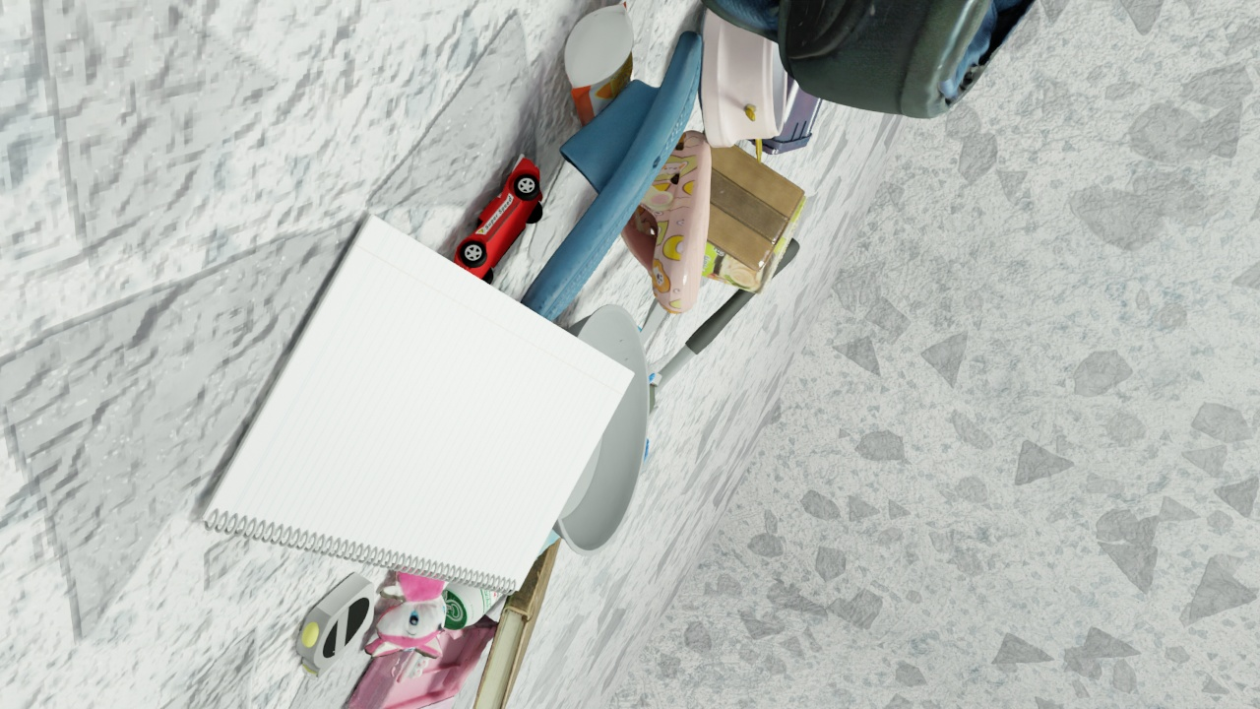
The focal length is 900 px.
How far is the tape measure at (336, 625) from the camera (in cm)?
64.5
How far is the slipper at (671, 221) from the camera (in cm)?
75.6
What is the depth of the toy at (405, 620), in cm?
72.7
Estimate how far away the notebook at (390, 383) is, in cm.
54.5
